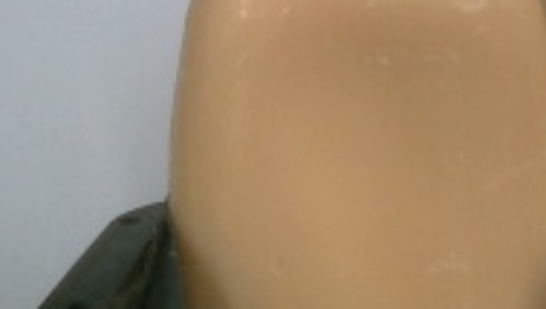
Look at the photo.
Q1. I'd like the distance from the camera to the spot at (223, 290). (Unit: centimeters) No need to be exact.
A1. It's roughly 8 cm from the lens.

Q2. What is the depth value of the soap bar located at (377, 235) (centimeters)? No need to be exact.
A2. About 8 cm from the camera.

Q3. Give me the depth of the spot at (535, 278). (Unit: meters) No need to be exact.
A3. It's 0.08 m away.

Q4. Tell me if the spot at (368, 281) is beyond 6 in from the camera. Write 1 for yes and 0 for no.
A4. 0

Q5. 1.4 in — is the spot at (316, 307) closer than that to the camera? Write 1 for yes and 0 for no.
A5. 0

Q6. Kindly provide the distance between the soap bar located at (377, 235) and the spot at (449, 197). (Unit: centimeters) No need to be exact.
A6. Close to 1 cm.

